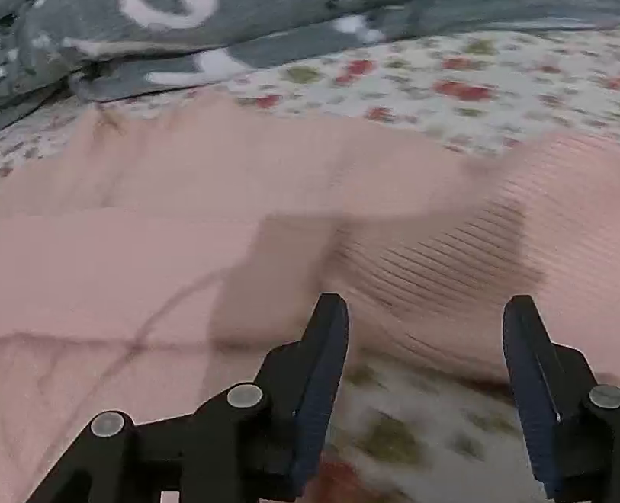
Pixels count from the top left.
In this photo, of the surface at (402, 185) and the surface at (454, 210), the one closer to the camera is the surface at (454, 210).
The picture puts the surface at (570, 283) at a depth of 14.4 cm.
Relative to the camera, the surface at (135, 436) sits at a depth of 7.8 cm.
